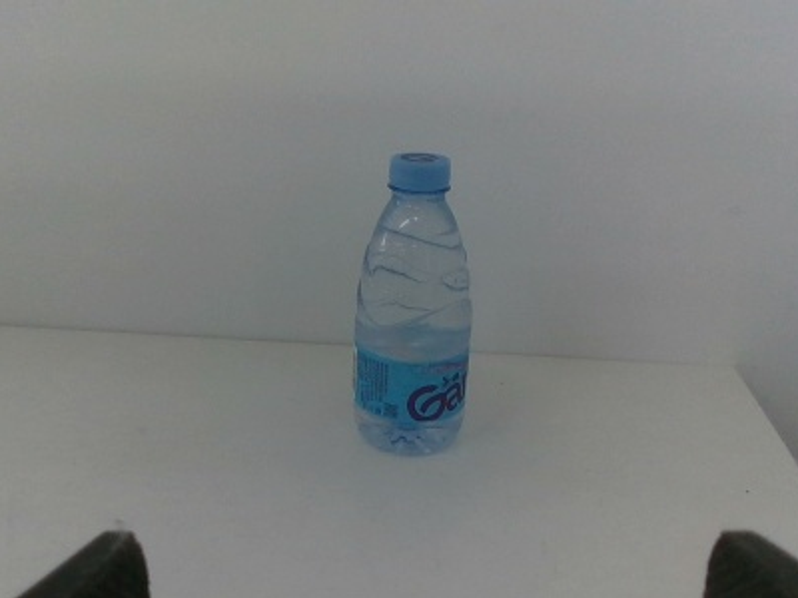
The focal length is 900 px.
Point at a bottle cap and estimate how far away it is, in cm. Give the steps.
Position in the image: (415, 168)
Edge pixels: (390, 172), (449, 172)
Size in pixels = 449 - 390 = 59 px
Actual size: about 3.1 cm
Depth = focal length * actual size / size in pixels = 900 * 3.1 / 59 = 47.3 cm
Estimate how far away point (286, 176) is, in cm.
60.4
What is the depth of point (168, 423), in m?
0.542
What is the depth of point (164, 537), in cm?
43.8
